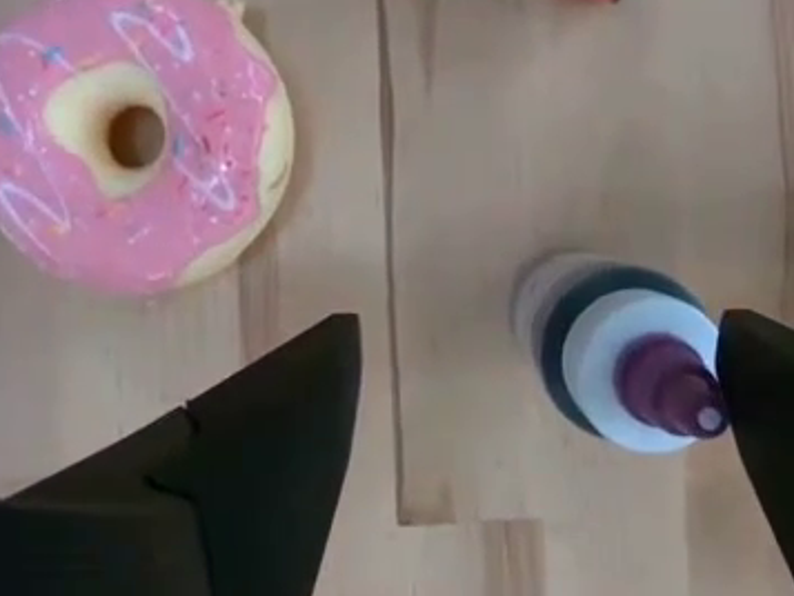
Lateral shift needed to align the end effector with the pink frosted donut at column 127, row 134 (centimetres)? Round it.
11 centimetres to the left
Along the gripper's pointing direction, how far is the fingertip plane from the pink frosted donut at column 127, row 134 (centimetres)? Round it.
10 centimetres
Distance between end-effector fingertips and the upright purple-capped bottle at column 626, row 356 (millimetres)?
14 millimetres
